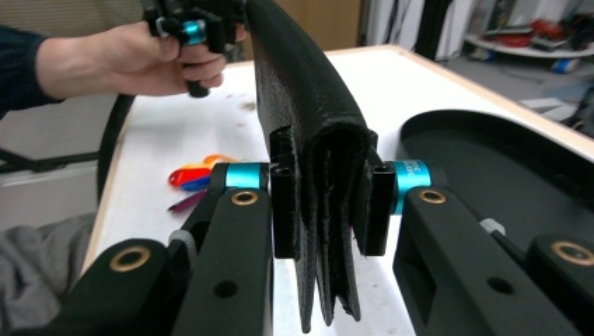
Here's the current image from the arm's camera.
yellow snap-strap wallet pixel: Not in frame
farther of the point at 171,223 and the point at 444,129: The point at 444,129
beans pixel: Not found
farther-by the point at 28,132 vs the wallet @ 308,105: 63 in
the point at 456,30 depth value: 80 in
